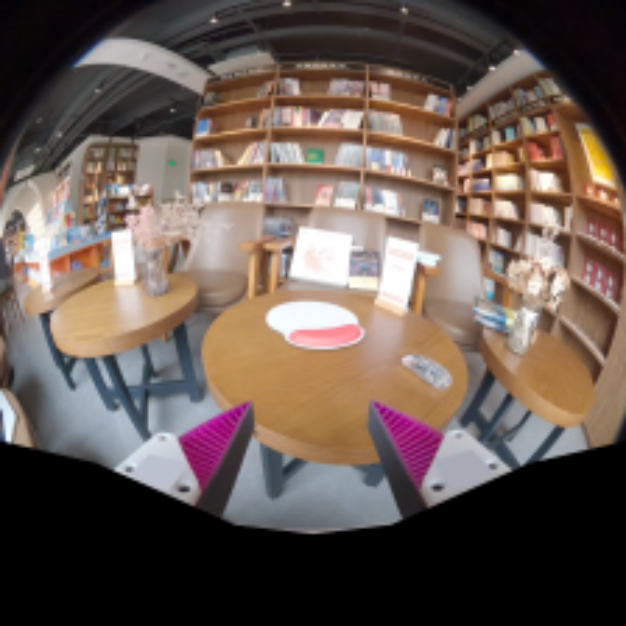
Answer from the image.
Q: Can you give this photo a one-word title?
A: Bookshop
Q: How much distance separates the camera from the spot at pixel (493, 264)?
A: 261.7 cm
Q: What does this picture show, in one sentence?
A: A two-fingered gripper faces a round wooden table in a room lined with bookshelves, with brown chairs and smaller tables holding vases of dried flowers around it.
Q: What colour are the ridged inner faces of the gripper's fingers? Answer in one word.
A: Magenta
